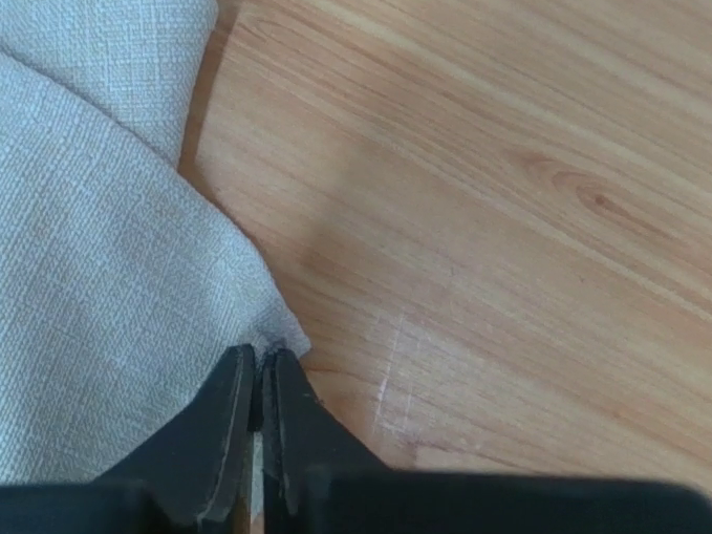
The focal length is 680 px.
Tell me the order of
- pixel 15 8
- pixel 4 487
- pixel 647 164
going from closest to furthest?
1. pixel 4 487
2. pixel 15 8
3. pixel 647 164

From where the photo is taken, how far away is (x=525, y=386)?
0.158 m

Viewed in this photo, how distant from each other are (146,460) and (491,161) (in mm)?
99

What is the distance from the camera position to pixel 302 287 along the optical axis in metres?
0.150

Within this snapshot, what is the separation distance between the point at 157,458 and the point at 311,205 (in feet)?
0.250

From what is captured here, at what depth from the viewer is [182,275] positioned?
0.142 meters

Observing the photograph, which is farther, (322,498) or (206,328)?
(206,328)

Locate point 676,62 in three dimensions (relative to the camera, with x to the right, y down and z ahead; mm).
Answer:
(65, -42, 151)

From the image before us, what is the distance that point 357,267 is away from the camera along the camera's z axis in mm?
150

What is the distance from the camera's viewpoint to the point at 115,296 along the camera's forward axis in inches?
5.39

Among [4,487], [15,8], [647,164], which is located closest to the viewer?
[4,487]

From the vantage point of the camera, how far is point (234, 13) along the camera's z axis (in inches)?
5.54

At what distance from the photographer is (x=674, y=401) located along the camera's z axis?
0.529 feet

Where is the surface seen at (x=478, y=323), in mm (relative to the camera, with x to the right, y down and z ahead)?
(26, 13, 155)

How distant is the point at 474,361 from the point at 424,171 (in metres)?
0.044

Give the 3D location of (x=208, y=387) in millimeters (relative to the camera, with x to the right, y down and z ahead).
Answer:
(-26, 21, 115)

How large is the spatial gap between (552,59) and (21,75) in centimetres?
11.0

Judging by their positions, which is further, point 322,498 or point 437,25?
point 437,25

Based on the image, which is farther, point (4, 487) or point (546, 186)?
point (546, 186)

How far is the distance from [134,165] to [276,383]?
0.055 metres

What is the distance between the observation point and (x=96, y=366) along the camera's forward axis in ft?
0.448

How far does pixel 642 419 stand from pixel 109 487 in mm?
151

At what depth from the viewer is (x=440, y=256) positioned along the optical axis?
15.2 cm
